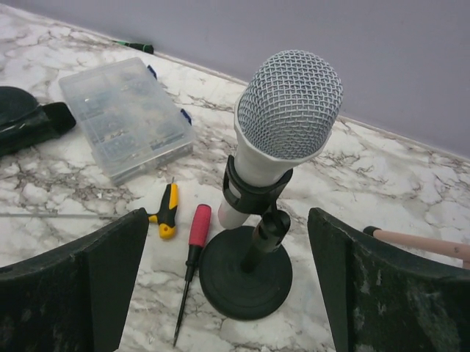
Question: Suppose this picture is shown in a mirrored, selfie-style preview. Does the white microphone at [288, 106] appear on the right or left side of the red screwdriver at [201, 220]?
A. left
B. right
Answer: A

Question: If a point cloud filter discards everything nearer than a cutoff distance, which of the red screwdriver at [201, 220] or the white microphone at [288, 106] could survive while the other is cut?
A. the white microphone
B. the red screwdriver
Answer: B

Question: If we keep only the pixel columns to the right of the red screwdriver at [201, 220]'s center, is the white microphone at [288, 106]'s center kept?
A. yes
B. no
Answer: A

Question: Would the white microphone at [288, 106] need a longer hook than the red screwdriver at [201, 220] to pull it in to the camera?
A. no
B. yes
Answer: A

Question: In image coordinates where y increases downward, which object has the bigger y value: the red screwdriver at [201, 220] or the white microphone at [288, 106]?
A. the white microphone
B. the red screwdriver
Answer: B

